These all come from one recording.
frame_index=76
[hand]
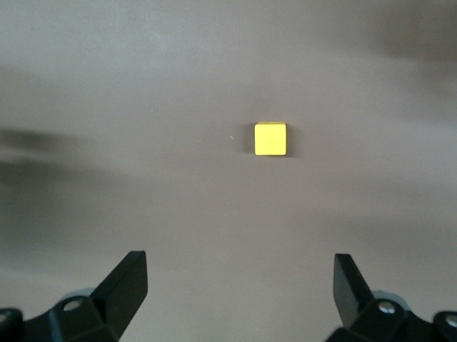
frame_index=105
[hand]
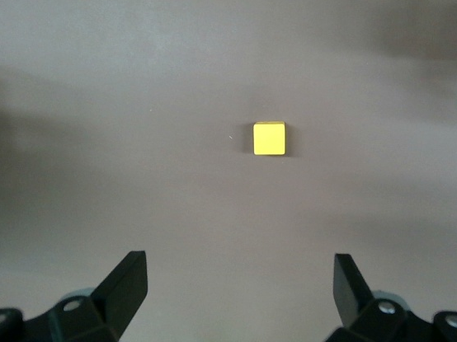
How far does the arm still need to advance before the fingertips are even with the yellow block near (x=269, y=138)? Roughly 35.4 cm.
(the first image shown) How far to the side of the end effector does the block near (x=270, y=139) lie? Best guess: 2.3 cm to the right.
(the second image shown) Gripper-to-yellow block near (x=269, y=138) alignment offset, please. 2.2 cm to the right and 3.1 cm up.
